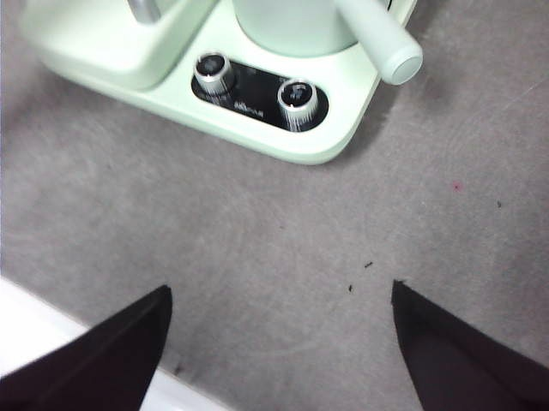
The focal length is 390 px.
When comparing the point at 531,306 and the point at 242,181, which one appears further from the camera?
the point at 242,181

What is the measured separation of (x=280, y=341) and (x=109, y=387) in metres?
0.251

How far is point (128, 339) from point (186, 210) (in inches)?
11.63

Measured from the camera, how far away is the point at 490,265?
1.055ft

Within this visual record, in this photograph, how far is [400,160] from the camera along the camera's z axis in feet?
1.210

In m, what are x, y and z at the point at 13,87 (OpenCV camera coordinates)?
(-0.330, -0.144, 0.477)

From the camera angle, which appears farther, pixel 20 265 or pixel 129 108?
pixel 129 108

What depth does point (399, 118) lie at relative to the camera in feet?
1.264

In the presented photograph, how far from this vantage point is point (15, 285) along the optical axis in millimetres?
379

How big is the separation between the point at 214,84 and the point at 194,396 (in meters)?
0.267

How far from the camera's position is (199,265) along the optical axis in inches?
14.15

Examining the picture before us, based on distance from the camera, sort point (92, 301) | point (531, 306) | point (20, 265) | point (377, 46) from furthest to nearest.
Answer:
point (20, 265) > point (92, 301) > point (531, 306) > point (377, 46)

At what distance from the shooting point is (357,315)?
323mm

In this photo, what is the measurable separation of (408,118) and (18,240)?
1.357ft

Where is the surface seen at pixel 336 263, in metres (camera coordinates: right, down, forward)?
(0.049, 0.052, 0.341)

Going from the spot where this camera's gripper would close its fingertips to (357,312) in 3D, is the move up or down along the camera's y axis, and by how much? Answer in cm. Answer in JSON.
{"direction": "down", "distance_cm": 6.1}

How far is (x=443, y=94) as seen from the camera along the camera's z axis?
1.274 ft

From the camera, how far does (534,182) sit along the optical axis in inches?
13.47

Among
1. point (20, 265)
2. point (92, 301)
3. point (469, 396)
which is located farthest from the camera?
point (20, 265)

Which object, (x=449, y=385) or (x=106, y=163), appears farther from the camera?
(x=106, y=163)

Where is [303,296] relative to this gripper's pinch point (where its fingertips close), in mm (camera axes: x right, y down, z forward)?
(18, 51, 212)

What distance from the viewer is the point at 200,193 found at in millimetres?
387

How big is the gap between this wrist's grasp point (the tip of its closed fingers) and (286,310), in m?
0.218

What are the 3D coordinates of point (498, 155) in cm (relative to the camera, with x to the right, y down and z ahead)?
(19.9, -4.5, 35.6)

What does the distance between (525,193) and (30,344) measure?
46.5 cm

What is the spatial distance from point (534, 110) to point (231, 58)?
29.3 cm

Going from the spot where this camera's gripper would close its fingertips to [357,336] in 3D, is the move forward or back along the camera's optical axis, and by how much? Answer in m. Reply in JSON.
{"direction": "forward", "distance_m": 0.194}
